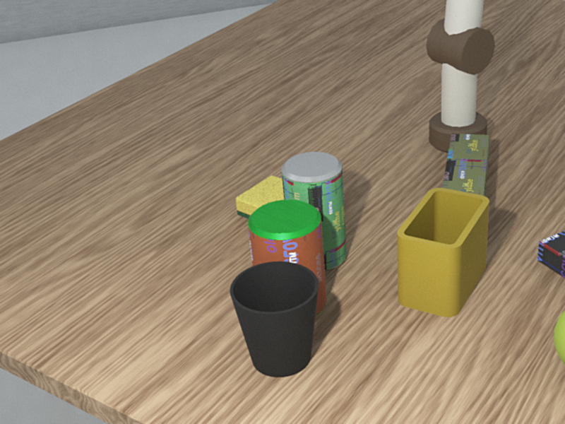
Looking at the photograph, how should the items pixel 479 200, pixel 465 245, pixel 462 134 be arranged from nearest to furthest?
pixel 465 245
pixel 479 200
pixel 462 134

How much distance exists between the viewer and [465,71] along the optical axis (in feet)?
3.619

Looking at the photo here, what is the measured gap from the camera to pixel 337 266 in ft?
3.143

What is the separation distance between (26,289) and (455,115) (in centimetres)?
60.2

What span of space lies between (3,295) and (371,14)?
1026 millimetres

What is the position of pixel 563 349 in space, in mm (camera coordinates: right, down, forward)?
(251, 123, 757)

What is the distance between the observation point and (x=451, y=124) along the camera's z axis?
1.163 m

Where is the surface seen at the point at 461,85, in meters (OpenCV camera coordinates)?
(0.239, -0.168, 1.130)

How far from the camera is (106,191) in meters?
1.155

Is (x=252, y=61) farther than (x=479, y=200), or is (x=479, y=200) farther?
(x=252, y=61)

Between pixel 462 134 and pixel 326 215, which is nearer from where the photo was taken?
pixel 326 215

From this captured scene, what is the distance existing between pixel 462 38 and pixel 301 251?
42.4 cm

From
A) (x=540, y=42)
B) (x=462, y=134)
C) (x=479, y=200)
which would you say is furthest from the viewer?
(x=540, y=42)

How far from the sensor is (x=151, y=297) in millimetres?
935

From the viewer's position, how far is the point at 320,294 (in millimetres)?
874

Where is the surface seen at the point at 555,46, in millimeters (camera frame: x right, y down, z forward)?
(477, -288, 1480)

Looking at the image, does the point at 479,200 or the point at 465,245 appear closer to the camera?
the point at 465,245

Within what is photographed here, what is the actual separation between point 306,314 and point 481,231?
0.751 ft

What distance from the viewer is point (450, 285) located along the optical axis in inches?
33.25

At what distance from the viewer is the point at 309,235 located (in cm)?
82.8

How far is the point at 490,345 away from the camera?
822mm

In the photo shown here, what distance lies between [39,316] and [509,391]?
1.630 feet

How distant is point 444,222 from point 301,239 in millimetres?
197
